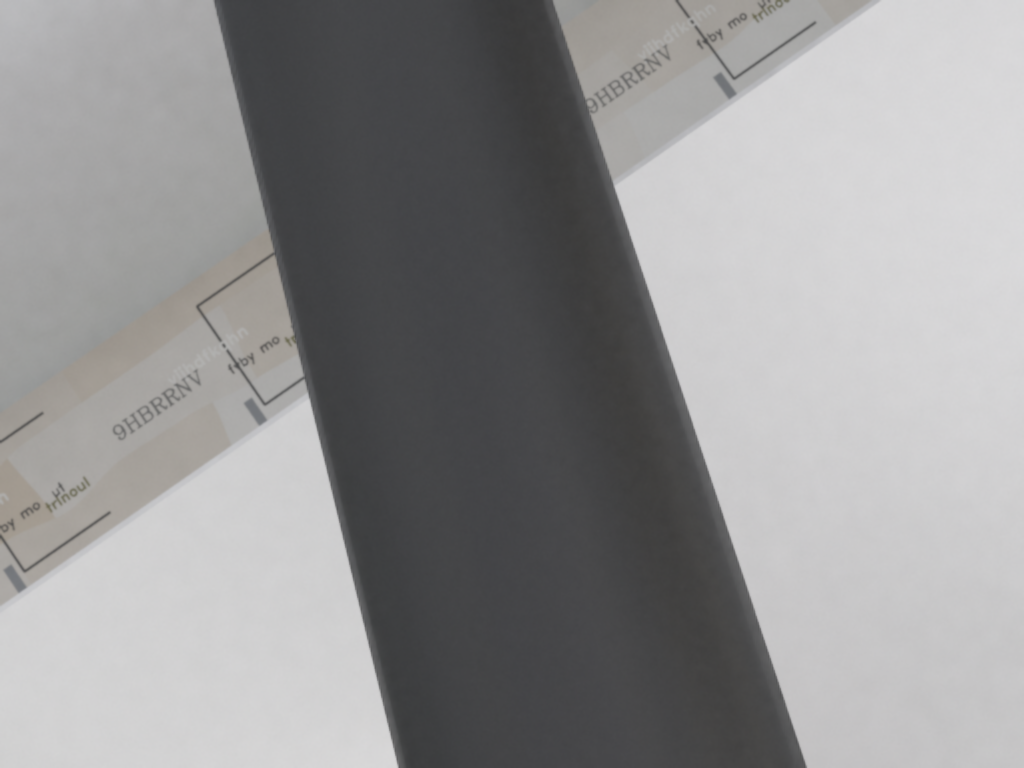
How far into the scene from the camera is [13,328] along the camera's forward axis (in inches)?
43.81

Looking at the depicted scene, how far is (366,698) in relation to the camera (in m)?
0.527

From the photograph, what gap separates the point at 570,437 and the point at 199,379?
3.232 ft

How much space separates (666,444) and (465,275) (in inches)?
1.95

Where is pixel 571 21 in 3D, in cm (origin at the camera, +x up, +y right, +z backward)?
(26.8, 4.4, -129.9)

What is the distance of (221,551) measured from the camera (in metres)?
0.532

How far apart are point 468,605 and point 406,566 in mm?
16

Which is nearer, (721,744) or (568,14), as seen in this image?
(721,744)

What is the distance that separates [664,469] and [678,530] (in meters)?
0.013

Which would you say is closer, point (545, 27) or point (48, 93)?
point (545, 27)

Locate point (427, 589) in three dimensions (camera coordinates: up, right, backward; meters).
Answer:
(-0.037, -0.015, -0.316)

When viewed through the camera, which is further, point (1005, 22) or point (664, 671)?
point (1005, 22)

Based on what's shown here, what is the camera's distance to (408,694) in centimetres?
31.9

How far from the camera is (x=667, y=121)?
4.236ft

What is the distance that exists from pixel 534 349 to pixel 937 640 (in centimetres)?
25.1

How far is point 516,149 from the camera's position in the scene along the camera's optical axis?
0.346 m

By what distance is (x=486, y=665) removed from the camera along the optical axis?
12.08 inches

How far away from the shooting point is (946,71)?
21.44 inches

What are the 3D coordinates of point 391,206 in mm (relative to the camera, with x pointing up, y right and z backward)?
(34, -23, -339)

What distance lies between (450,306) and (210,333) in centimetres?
97.2

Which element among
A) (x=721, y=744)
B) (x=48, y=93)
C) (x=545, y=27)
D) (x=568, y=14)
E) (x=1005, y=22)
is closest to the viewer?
(x=721, y=744)

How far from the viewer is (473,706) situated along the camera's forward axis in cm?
30.6

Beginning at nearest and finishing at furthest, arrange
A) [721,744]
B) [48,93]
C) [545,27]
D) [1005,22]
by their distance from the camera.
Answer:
1. [721,744]
2. [545,27]
3. [1005,22]
4. [48,93]
